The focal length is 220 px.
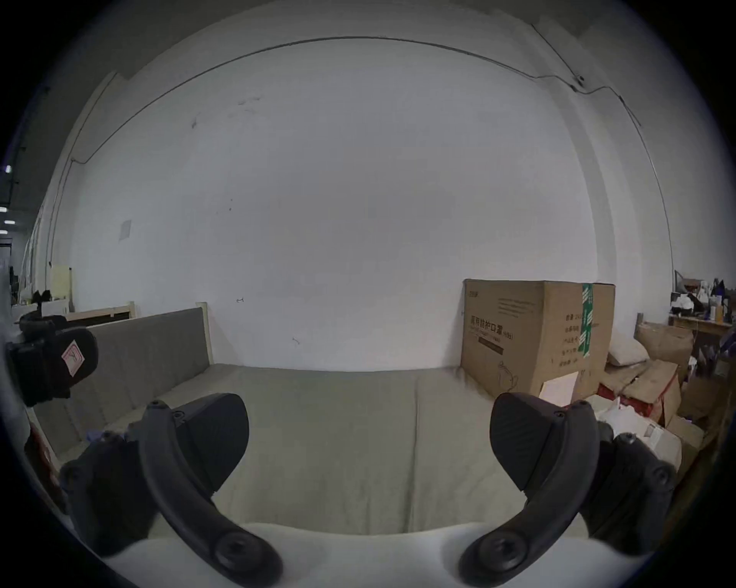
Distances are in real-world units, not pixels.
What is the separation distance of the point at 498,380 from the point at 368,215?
100.0 cm

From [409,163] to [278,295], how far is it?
1.037 m

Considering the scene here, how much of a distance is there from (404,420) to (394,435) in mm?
89

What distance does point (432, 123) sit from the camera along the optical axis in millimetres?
1058

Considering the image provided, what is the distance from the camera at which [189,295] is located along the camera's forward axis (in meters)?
1.079

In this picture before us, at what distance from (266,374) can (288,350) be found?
0.599ft

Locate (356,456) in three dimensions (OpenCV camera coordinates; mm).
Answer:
(-31, 448, 495)

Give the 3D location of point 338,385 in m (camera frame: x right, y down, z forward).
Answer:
(-0.137, 0.426, 0.956)

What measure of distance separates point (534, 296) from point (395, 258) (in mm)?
699

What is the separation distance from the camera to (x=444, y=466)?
1.415ft

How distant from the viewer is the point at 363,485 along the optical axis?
1.264 feet

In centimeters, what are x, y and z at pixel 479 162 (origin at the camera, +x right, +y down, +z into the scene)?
(69.2, -81.8, 107.9)

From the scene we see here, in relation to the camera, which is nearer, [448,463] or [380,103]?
[448,463]

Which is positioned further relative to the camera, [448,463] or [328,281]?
[328,281]

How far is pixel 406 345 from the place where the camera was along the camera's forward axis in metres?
1.142

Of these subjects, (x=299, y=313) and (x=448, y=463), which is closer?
(x=448, y=463)

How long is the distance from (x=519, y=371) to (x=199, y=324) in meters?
1.572

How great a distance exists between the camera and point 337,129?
1.055m

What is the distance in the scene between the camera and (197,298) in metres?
1.084

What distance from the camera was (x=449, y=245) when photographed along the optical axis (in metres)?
1.114

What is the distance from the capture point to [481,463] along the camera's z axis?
16.33 inches
